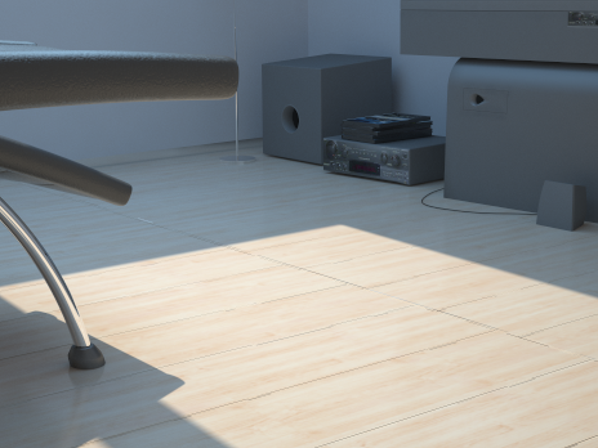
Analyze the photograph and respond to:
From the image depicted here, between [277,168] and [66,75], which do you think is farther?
[277,168]

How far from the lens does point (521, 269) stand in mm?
3119

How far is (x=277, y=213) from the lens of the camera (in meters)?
3.85

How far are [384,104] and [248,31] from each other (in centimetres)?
75

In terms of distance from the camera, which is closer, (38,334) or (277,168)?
(38,334)

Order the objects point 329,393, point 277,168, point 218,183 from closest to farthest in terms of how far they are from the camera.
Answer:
point 329,393 < point 218,183 < point 277,168

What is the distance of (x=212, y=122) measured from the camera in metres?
5.16

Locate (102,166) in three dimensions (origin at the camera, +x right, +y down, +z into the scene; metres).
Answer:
(-0.84, -0.24, 4.82)

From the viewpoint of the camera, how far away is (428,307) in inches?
109

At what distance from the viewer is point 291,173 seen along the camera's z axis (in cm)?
462

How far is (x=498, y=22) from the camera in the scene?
12.7ft

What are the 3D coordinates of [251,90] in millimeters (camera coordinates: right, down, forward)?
(-218, -618, 5271)

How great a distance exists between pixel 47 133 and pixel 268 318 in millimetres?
2264

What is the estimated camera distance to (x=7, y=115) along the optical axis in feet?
14.8

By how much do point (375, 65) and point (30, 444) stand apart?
3.19m

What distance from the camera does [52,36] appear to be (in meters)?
4.58

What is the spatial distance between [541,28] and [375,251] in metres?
1.00

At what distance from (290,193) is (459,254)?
104 cm

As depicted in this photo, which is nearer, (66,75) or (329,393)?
(66,75)

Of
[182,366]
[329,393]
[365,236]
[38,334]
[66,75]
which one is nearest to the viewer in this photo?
[66,75]

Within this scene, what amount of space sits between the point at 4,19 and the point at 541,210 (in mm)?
2214

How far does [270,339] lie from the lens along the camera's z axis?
2.53 meters

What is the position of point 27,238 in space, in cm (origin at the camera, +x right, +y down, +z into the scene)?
(-53, 3, 221)
